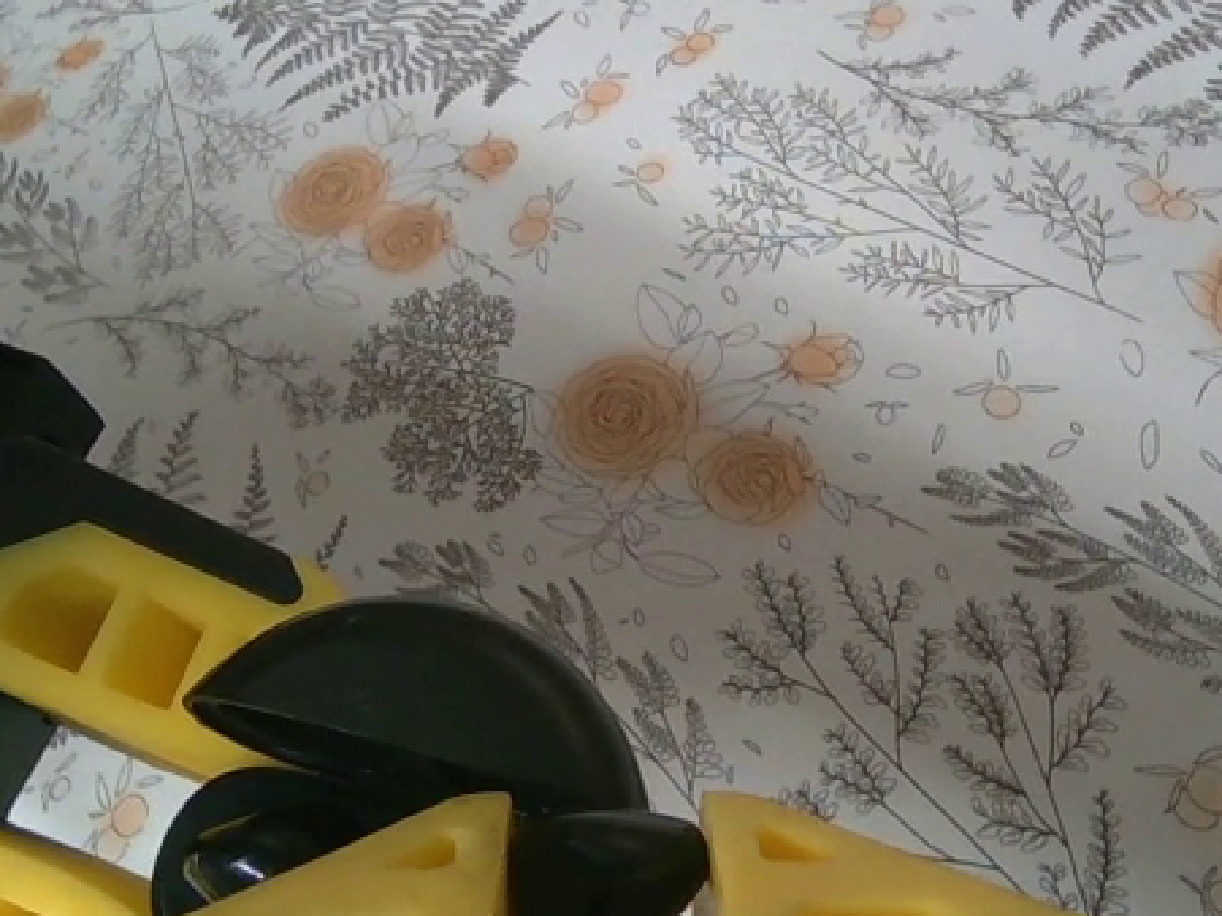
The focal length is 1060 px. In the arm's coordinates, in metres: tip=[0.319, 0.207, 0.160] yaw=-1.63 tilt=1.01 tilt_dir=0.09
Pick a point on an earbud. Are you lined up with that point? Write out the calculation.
Earbud: pixel (586, 898)
Going straight down, the gripper lands at: (606, 849)
Offset right in the picture ~ 0.000 m
Offset up in the picture ~ -0.005 m
Picture right, in the arm's axes = (cos(yaw), sin(yaw)) = (cos(-1.63), sin(-1.63)) = (-0.059, -0.998)
Picture up, in the arm's axes = (-sin(yaw), cos(yaw)) = (0.998, -0.059)
Move = offset right * picture right + offset up * picture up = 0.000 * (-0.059, -0.998) + (-0.005) * (0.998, -0.059) = (-0.005, 0.000) m
Goal = tip + move = (0.319, 0.207) + (-0.005, 0.000) = (0.314, 0.207) m
Distance to move = sqrt((-0.005)**2 + 0.000**2) = 0.005 m
Lined up (within 0.02 m)? 0.005 < 0.02, so yes
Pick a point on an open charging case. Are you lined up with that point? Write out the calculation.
Open charging case: pixel (396, 714)
Going straight down, the gripper lands at: (606, 849)
Offset right in the picture ~ -0.019 m
Offset up in the picture ~ 0.012 m
Picture right, in the arm's axes = (cos(yaw), sin(yaw)) = (cos(-1.63), sin(-1.63)) = (-0.059, -0.998)
Picture up, in the arm's axes = (-sin(yaw), cos(yaw)) = (0.998, -0.059)
Move = offset right * picture right + offset up * picture up = -0.019 * (-0.059, -0.998) + 0.012 * (0.998, -0.059) = (0.013, 0.018) m
Goal = tip + move = (0.319, 0.207) + (0.013, 0.018) = (0.332, 0.225) m
Distance to move = sqrt(0.013**2 + 0.018**2) = 0.022 m
Lined up (within 0.02 m)? 0.022 >= 0.02, so no
